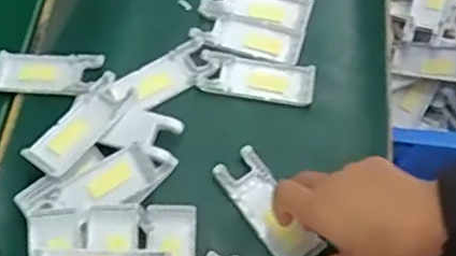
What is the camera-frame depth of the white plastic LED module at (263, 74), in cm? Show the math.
Edges: (197, 75), (313, 93)
True size across the view ≈ 11.0 cm
Apparent size = sqrt((313 - 197)^2 + (93 - 75)^2) = 117 px
Focal length ≈ 640 px
Distance = focal length * true size / apparent size = 640 * 11.0 / 117 = 60.2 cm
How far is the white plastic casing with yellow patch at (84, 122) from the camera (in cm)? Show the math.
Edges: (42, 172), (131, 90)
True size across the view ≈ 10.4 cm
Apparent size = sqrt((131 - 42)^2 + (172 - 90)^2) = 121 px
Distance = focal length * true size / apparent size = 640 * 10.4 / 121 = 55.0 cm
